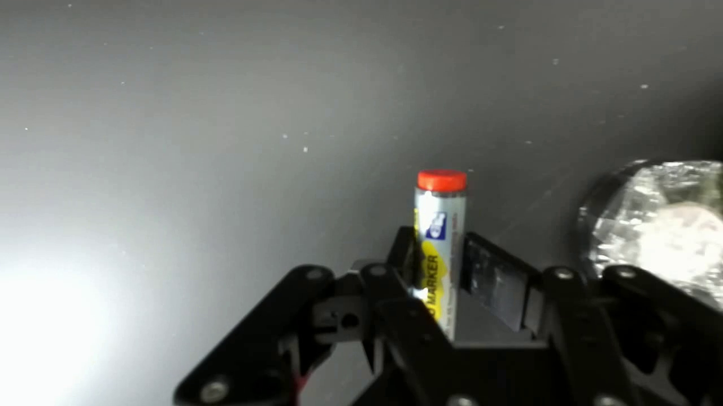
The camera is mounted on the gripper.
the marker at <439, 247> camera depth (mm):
152
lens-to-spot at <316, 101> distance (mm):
212
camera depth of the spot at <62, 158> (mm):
244
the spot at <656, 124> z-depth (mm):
187
